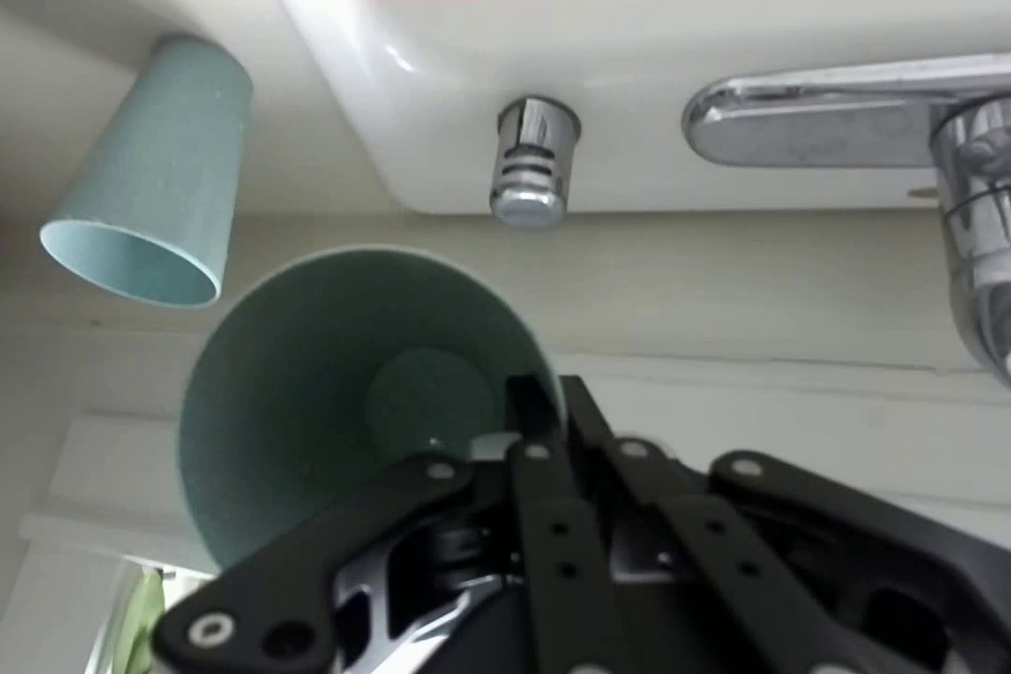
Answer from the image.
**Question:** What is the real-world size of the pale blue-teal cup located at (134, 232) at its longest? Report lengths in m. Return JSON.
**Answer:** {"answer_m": 0.144}

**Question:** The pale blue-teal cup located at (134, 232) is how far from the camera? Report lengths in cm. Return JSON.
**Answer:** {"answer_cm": 31.3}

